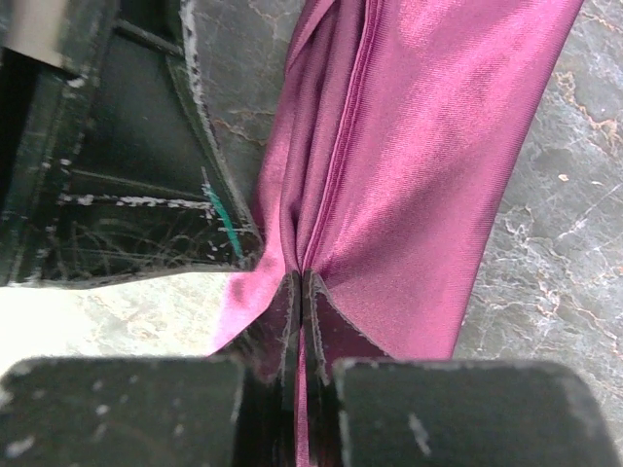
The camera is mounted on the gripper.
* **the point at (14, 217) distance from lens:** 8.3 centimeters
* **the point at (156, 162) compared to the point at (542, 341), nearer:** The point at (156, 162)
* **depth at the point at (558, 100):** 15.1 centimeters
* **the point at (611, 295) depth:** 16.4 centimeters
* **the point at (225, 92) depth value:** 15.4 centimeters
* **measured depth of the point at (338, 152):** 15.4 centimeters
